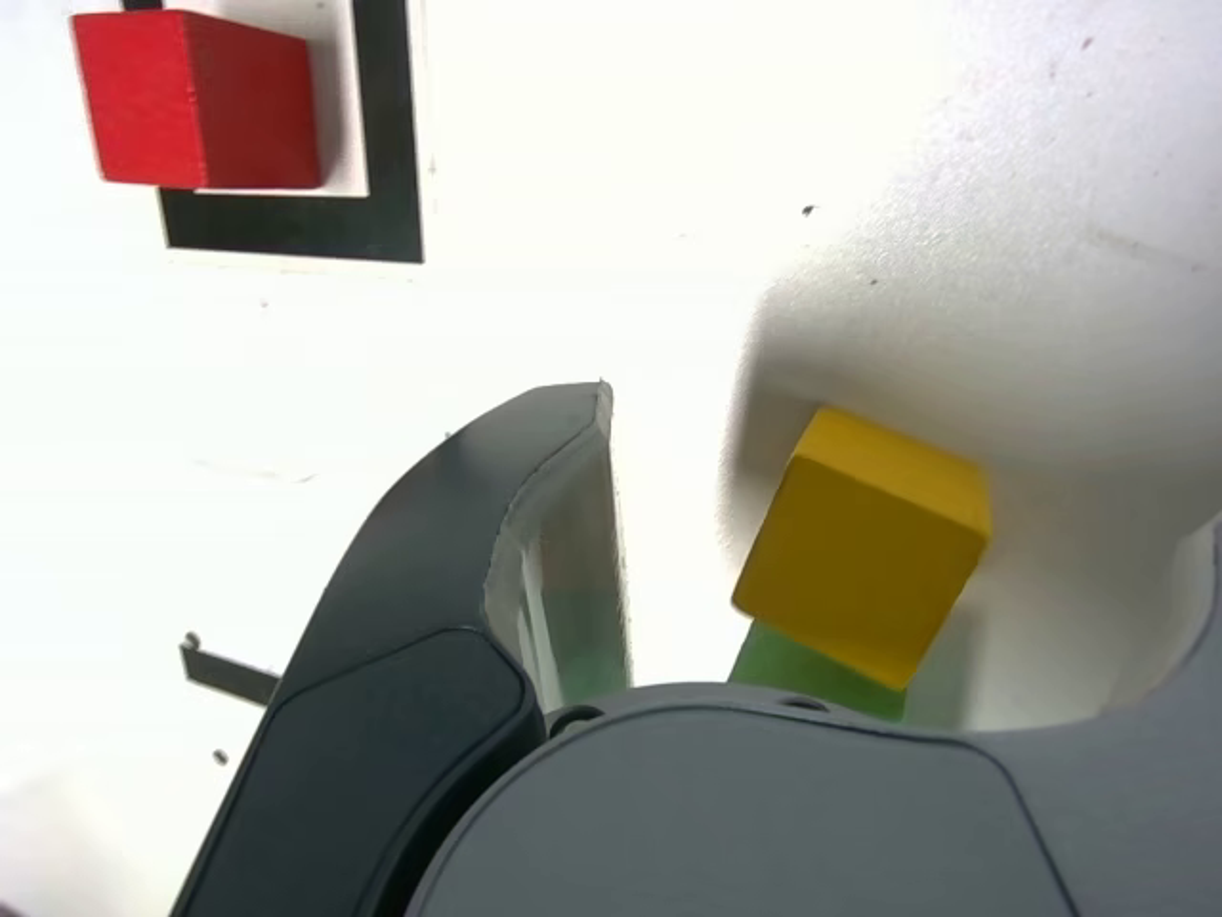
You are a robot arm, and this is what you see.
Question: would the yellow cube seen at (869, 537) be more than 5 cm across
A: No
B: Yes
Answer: A: No

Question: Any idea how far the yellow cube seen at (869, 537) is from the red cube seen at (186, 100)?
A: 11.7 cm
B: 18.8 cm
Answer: B: 18.8 cm

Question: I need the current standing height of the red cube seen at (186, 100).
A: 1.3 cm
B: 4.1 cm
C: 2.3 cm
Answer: B: 4.1 cm

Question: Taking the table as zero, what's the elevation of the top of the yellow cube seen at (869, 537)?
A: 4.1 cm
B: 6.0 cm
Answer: A: 4.1 cm

